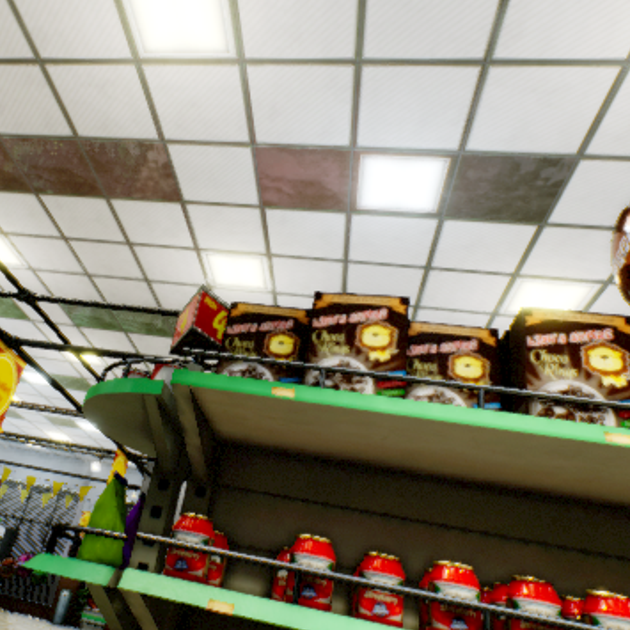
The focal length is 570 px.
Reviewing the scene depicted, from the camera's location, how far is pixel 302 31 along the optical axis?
13.4 feet

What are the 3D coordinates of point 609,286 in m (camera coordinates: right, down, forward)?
(2.99, -0.32, 6.54)

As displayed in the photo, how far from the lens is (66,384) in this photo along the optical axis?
12.1 m

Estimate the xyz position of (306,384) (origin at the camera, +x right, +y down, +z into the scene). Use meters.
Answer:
(-0.04, 0.22, 1.88)

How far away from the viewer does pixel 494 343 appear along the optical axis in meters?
2.10

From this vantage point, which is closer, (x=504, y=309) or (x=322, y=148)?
(x=322, y=148)

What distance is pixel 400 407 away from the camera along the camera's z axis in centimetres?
173

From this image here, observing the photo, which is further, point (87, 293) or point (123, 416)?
point (87, 293)

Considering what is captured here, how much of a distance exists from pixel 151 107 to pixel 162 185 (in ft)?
3.49

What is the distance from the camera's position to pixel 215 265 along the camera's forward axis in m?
7.01

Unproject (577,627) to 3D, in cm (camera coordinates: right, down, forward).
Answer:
(60, 74, 152)

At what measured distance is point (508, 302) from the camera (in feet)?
23.1

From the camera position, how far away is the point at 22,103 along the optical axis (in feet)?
16.0

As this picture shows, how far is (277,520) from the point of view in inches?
85.1

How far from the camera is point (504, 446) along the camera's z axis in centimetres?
182

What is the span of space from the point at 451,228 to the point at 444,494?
13.4ft

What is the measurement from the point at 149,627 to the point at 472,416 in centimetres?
114

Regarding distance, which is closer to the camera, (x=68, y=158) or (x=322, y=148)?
(x=322, y=148)

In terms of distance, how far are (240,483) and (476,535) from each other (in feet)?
2.81

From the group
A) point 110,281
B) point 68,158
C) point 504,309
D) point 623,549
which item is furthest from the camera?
point 110,281

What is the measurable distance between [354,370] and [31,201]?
19.0 feet

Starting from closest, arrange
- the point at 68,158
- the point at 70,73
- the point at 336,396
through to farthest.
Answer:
the point at 336,396 → the point at 70,73 → the point at 68,158

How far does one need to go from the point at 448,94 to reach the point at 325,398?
3506mm
